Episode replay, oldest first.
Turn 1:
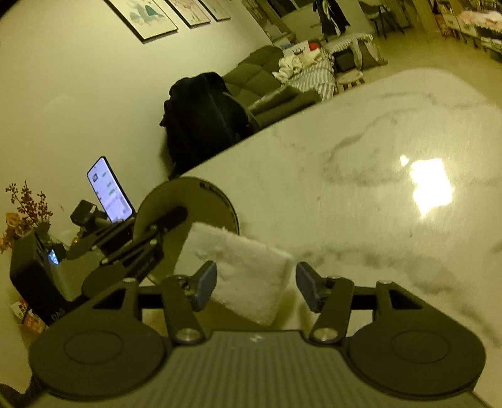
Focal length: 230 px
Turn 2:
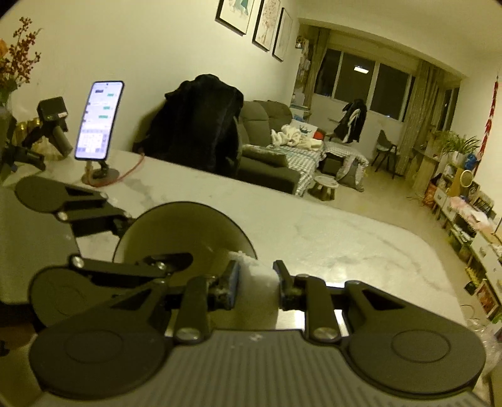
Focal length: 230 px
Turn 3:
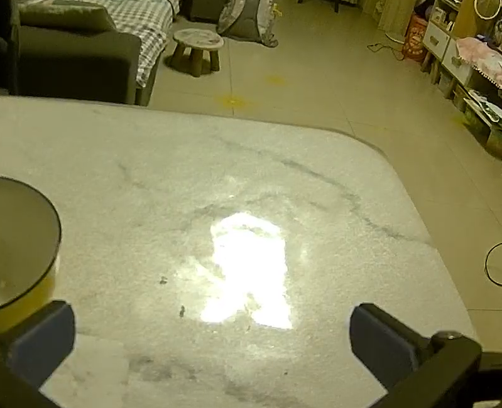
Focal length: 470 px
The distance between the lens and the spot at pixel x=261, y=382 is 11.1 inches.
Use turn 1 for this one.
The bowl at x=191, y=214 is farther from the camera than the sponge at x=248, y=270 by 4.1 inches.
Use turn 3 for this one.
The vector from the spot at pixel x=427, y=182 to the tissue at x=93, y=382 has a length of 81.0 inches.
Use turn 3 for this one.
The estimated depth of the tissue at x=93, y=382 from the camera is 10.1 inches.
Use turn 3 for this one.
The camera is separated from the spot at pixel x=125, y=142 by 17.9 inches.
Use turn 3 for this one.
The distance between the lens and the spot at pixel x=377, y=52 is 137.6 inches.
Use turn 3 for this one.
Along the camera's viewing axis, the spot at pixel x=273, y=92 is 95.6 inches out.
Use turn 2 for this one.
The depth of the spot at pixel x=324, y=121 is 164.5 inches.
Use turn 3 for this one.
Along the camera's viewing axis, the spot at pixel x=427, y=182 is 82.0 inches out.
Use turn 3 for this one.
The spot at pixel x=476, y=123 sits 105.0 inches from the camera.
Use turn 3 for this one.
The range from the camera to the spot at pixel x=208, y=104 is 85.4 inches.
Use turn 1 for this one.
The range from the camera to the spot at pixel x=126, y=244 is 9.6 inches.
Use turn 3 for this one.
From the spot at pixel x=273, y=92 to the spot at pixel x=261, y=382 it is 88.9 inches.
